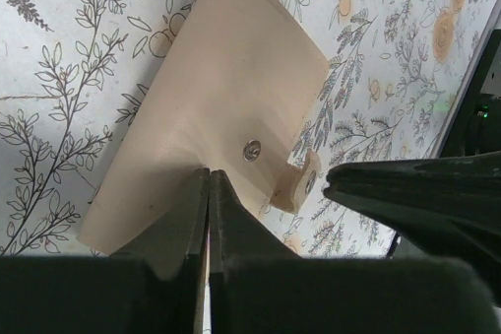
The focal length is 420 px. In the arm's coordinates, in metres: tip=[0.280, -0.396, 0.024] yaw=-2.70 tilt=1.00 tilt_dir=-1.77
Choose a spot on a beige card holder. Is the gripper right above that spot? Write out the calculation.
Beige card holder: at (238, 82)
Where the gripper would land: (180, 167)
Gap right in the picture: about 0.013 m
Gap up in the picture: about 0.032 m
Picture right, in the arm's axes = (cos(yaw), sin(yaw)) = (cos(-2.70), sin(-2.70)) = (-0.904, -0.427)
Picture up, in the arm's axes = (-sin(yaw), cos(yaw)) = (0.427, -0.904)
Move = gap right * picture right + gap up * picture up = 0.013 * (-0.904, -0.427) + 0.032 * (0.427, -0.904) = (0.002, -0.034) m
Target = tip + move = (0.280, -0.396) + (0.002, -0.034) = (0.282, -0.430) m
Distance to move = sqrt(0.002^2 + (-0.034)^2) = 0.034 m
Lined up (within 0.02 m)? 0.034 >= 0.02, so no
